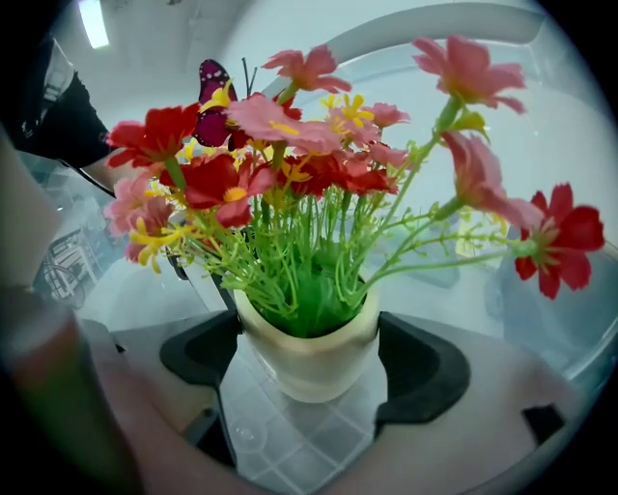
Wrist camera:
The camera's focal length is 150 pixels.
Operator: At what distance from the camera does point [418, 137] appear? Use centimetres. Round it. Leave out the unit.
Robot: 36
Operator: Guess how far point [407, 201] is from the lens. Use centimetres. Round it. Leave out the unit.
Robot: 47
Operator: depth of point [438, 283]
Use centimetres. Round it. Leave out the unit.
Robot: 20
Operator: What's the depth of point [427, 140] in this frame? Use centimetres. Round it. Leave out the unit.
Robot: 34
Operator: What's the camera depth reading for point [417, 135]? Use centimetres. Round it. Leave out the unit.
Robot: 36
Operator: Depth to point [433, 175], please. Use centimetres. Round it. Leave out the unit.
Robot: 37
